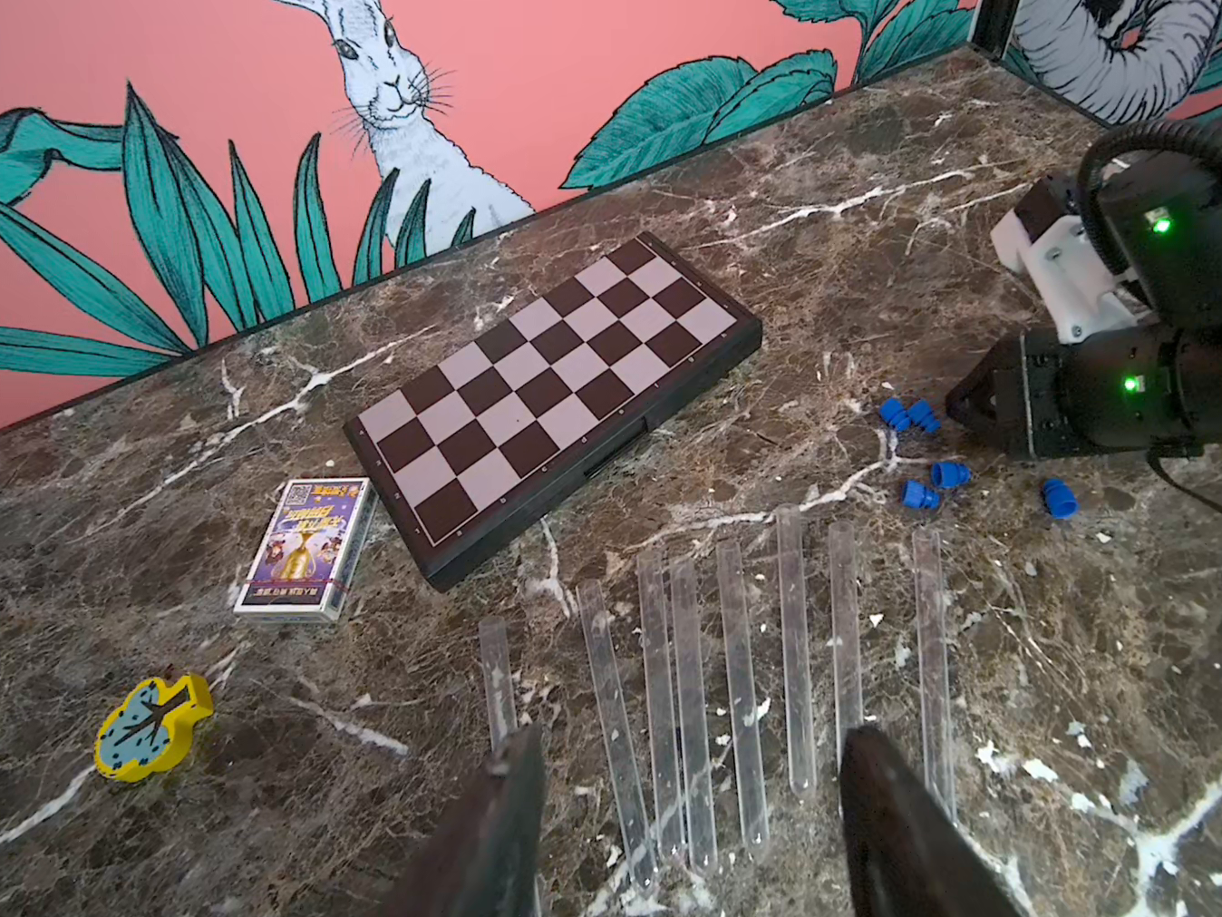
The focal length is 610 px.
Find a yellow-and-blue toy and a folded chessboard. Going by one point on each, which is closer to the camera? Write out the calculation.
Yellow-and-blue toy: at (151, 729), depth ≈ 34.4 cm
Folded chessboard: at (550, 394), depth ≈ 43.5 cm
Compare the depths: 34.4 < 43.5
Closer: yellow-and-blue toy
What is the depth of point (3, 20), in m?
0.38
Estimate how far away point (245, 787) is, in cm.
33.7
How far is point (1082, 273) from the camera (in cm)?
33.6
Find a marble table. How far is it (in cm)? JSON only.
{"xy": [1192, 729], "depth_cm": 31.2}
